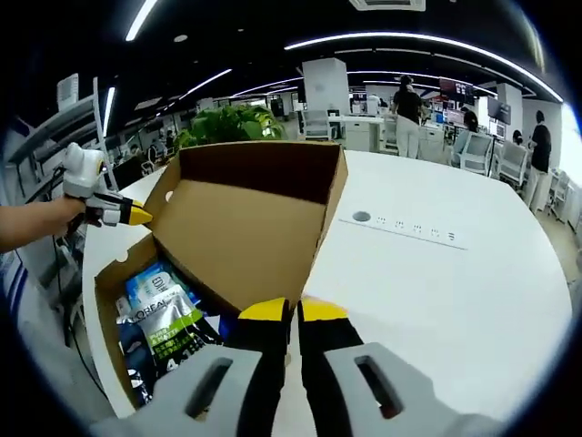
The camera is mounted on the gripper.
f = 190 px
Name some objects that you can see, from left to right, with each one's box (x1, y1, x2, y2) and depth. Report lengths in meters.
open cardboard box: [95, 141, 347, 406]; 0.193 m
blue and white packet: [125, 261, 200, 309]; 0.254 m
white office chair: [141, 161, 155, 177]; 4.145 m
green leafy plant: [175, 106, 285, 149]; 0.499 m
white office chair: [303, 110, 333, 140]; 3.007 m
white office chair: [383, 117, 399, 156]; 2.421 m

